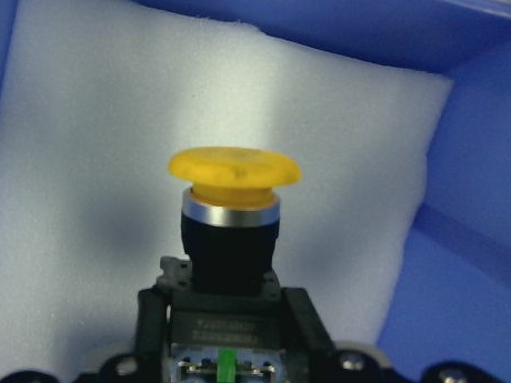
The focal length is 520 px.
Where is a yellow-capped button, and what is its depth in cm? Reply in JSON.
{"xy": [229, 177], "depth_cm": 15.1}
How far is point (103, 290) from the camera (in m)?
0.213
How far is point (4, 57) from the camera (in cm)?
19.3
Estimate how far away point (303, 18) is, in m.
0.193
